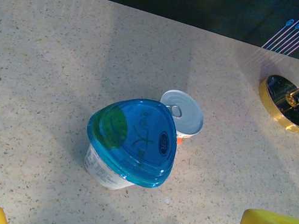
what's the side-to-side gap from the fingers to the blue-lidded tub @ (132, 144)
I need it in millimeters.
right: 9 mm
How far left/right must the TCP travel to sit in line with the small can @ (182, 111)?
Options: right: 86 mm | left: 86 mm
right: 86 mm
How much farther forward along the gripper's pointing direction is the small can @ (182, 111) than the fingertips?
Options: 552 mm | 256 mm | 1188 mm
256 mm
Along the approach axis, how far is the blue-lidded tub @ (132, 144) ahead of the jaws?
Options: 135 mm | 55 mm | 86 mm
135 mm
